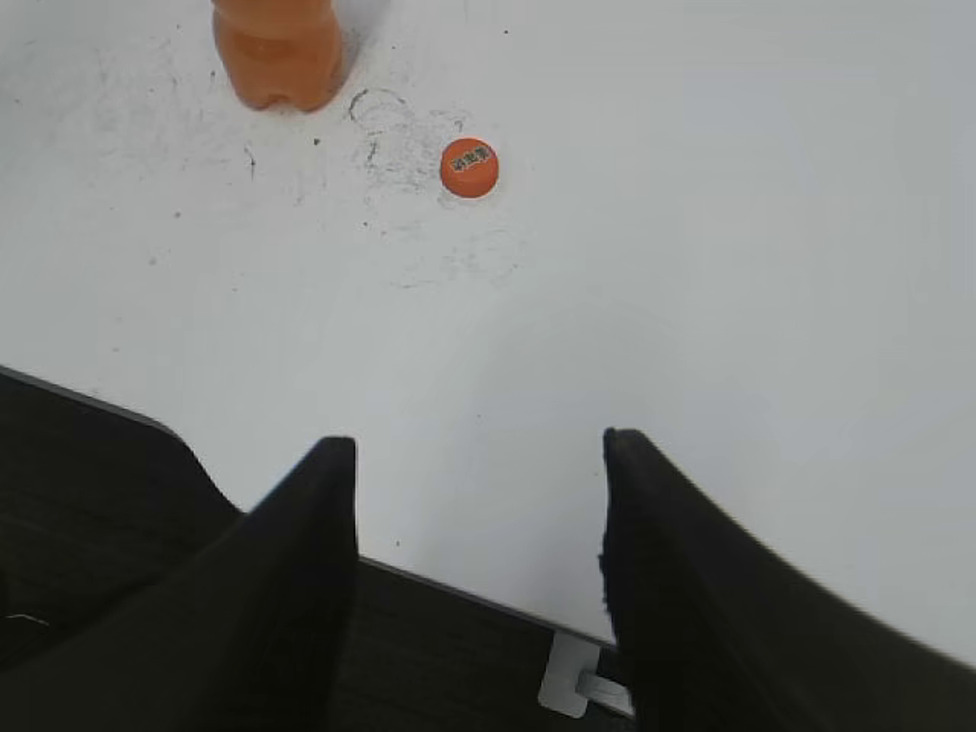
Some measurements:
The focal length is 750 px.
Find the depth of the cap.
Around 368 millimeters.

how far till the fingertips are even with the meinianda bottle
Around 275 millimeters.

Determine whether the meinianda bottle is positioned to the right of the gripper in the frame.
No.

